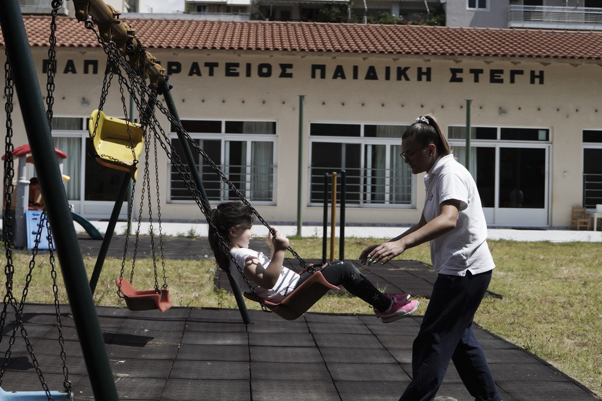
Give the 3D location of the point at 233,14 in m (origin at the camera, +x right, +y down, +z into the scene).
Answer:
(-4.45, -12.14, 46.36)

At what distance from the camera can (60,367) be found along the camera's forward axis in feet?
15.2

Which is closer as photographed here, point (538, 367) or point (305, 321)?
point (538, 367)

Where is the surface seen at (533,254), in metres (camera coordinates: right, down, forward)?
(3.94, 0.92, 12.44)

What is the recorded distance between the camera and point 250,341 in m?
5.69

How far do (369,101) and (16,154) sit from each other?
9.27m

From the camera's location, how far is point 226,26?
19745 mm

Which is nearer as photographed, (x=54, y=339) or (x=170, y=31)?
(x=54, y=339)

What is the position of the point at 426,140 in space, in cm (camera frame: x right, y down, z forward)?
(64, -31, 372)

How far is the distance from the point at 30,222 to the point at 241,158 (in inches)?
281

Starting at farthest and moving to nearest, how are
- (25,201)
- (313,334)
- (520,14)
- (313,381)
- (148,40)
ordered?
(520,14) > (148,40) > (25,201) > (313,334) > (313,381)

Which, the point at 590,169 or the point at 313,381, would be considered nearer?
the point at 313,381

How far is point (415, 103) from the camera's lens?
18128 mm

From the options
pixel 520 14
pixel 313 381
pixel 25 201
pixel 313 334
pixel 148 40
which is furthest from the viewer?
pixel 520 14

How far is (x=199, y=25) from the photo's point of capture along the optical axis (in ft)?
65.0

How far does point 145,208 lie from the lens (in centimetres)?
1679

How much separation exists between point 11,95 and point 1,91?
620 inches

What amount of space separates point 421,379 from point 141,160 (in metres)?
13.7

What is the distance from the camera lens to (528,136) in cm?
1856

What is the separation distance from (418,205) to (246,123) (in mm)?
4769

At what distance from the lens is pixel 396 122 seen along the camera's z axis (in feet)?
59.6

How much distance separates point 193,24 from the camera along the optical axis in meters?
19.9

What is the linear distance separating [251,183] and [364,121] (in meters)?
3.25
